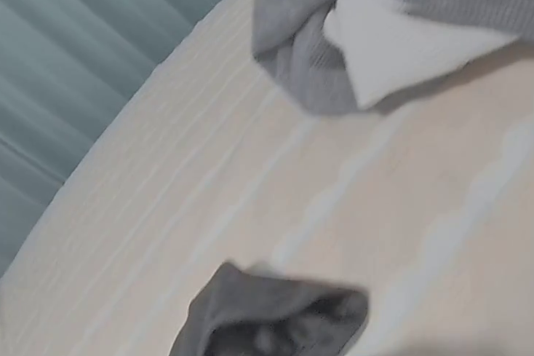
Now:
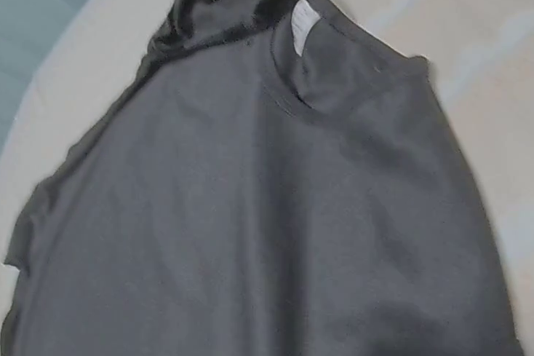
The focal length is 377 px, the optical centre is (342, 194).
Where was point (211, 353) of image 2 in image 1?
out of view
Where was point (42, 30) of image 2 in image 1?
[7, 228]
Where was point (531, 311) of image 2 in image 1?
out of view
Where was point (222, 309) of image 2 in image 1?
out of view
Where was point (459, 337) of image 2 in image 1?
out of view
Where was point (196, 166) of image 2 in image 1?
out of view
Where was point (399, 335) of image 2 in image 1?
out of view
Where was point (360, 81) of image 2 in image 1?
out of view
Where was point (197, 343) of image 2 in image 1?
out of view
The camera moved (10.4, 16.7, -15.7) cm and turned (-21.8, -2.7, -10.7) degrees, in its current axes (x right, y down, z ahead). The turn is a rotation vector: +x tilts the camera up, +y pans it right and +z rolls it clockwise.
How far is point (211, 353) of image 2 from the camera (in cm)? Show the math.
Same point in image 1: out of view, so can't triangulate
Depth ≈ 18.1 cm
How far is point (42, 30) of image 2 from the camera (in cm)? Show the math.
Same point in image 1: (7, 228)
Lens distortion: too large to triangulate
Depth ≈ 137.4 cm
